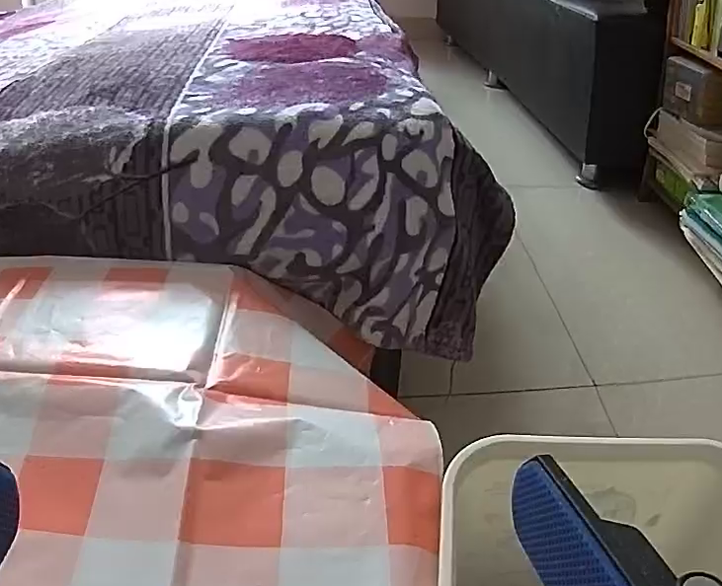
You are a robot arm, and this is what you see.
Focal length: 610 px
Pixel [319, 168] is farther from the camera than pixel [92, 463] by 216 millimetres.
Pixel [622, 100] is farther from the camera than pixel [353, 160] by 561 millimetres.
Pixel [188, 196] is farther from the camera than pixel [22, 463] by 217 millimetres.
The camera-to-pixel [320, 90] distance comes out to 637 millimetres.
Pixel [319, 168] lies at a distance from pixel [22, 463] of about 360 millimetres.
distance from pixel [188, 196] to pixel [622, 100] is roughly 947 millimetres
